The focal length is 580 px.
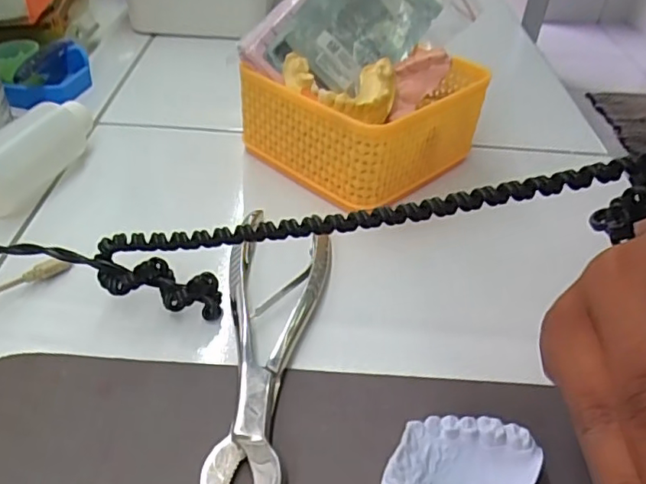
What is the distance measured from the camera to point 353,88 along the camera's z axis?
0.413 meters

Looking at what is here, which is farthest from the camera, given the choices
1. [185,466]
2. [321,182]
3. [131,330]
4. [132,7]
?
[132,7]

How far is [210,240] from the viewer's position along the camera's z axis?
26.7cm

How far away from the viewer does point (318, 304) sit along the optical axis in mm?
300

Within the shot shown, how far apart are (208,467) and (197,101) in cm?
51.8

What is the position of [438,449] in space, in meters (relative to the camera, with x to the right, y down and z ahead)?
(0.046, 0.083, 0.232)

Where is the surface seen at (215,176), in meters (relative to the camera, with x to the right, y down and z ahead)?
(-0.094, -0.057, 0.505)

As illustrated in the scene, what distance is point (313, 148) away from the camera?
37.4cm

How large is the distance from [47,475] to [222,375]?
84mm

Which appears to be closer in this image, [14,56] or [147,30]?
[14,56]

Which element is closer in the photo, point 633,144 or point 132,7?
point 132,7

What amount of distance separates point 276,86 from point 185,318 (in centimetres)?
16.4

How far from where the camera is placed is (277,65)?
0.397 metres

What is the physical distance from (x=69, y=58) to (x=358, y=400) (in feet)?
1.321

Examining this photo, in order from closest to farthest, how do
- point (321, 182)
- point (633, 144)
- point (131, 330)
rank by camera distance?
1. point (131, 330)
2. point (321, 182)
3. point (633, 144)

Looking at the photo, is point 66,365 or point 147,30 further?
point 147,30

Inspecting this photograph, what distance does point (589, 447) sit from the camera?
0.153 metres

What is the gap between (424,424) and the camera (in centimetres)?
23.4

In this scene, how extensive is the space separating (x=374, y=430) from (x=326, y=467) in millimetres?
28

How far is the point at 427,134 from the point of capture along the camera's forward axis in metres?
0.375

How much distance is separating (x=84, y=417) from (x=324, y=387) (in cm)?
10.8

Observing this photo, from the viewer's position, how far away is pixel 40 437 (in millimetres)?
233

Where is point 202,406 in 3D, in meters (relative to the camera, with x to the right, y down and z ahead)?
(-0.054, 0.074, 0.253)
